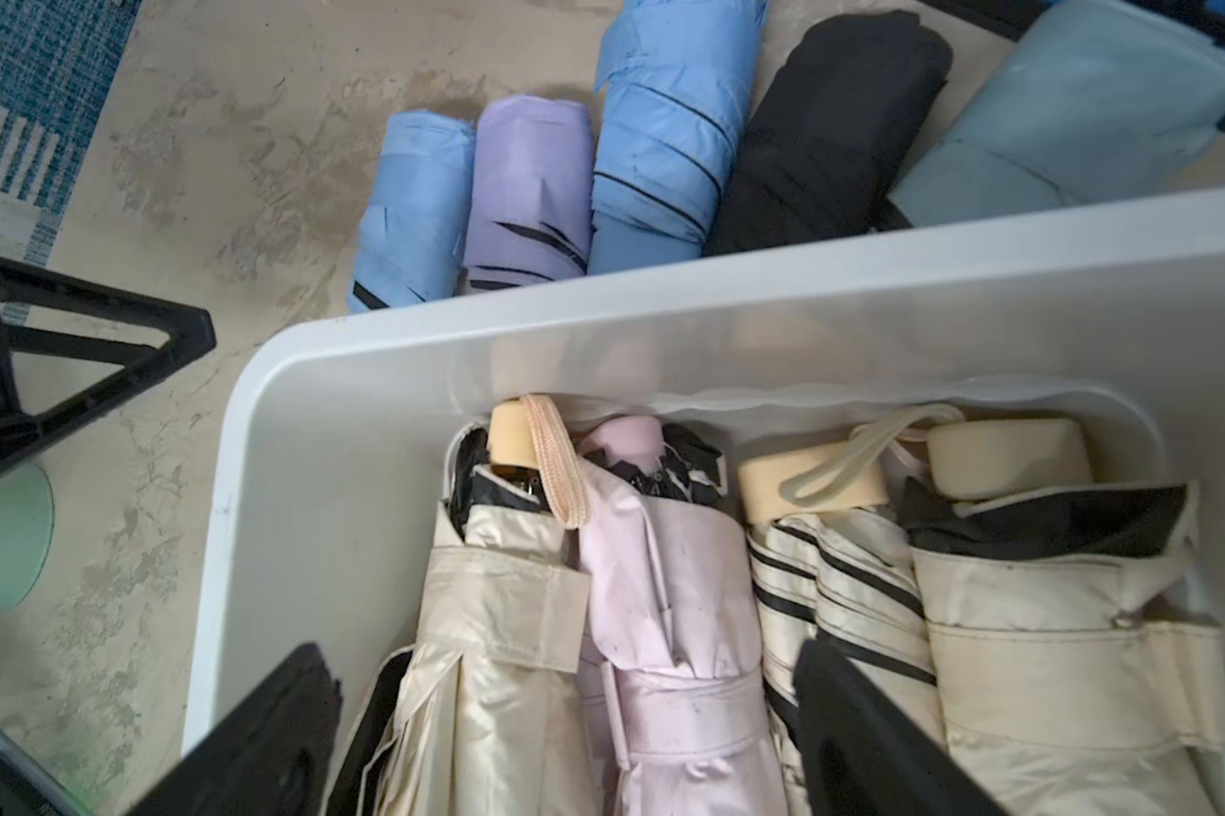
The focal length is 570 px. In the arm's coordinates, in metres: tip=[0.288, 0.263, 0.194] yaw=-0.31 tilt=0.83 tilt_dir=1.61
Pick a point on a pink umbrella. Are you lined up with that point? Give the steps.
Pink umbrella: at (674, 602)
Spot straight below the gripper: (684, 616)
Gap right in the image: about -0.002 m
Gap up in the image: about 0.004 m
Image right, in the arm's axes = (cos(yaw), sin(yaw)) = (cos(-0.31), sin(-0.31)) = (0.952, -0.305)
Image up, in the arm's axes = (-sin(yaw), cos(yaw)) = (0.305, 0.952)
Move = gap right * image right + gap up * image up = -0.002 * (0.952, -0.305) + 0.004 * (0.305, 0.952) = (-0.001, 0.004) m
Target = tip + move = (0.288, 0.263) + (-0.001, 0.004) = (0.287, 0.267) m
Length of the move = sqrt((-0.001)^2 + 0.004^2) = 0.004 m
Lined up (within 0.02 m)? 0.004 < 0.02, so yes
